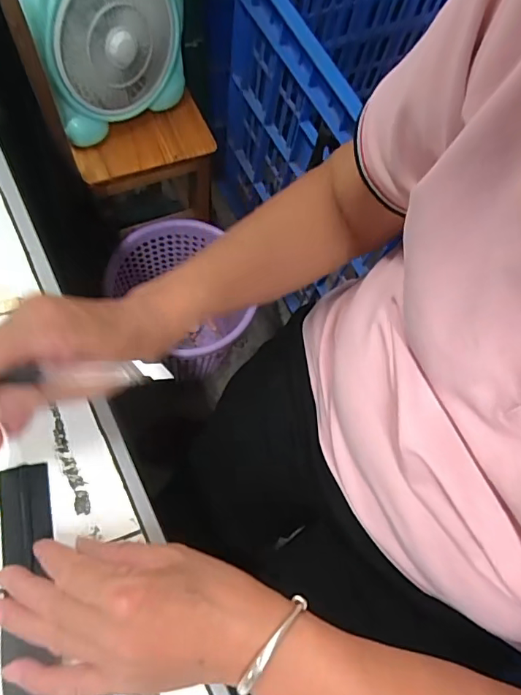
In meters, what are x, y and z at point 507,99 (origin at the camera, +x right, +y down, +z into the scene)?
(0.097, -0.095, 0.212)

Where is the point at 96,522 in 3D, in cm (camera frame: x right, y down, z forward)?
(-10.7, 11.5, 30.3)

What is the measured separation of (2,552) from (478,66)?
14.06 inches

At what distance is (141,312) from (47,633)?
0.641 ft

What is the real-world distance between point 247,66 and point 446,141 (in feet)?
2.404

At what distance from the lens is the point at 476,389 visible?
10.76 inches

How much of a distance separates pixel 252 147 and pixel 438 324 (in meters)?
0.837

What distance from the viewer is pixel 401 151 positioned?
298 millimetres

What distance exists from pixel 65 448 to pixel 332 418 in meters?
0.201

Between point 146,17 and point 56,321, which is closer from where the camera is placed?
point 56,321

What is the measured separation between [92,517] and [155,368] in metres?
0.122

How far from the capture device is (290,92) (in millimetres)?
827

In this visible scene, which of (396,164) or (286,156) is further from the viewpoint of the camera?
(286,156)

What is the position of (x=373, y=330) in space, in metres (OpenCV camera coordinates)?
(0.079, -0.008, 0.354)

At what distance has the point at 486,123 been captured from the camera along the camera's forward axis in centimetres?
22.2

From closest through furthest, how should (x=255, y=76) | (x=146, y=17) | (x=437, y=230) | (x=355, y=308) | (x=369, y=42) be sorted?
(x=437, y=230) < (x=355, y=308) < (x=146, y=17) < (x=255, y=76) < (x=369, y=42)

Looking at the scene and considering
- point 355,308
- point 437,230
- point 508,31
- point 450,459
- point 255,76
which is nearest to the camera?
point 508,31

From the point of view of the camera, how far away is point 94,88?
0.753m

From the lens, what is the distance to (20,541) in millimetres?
289

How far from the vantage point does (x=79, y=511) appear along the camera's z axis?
30.4 cm

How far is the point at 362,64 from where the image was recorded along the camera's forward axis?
3.806 feet

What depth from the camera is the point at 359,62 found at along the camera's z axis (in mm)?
1142

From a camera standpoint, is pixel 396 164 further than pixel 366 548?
No
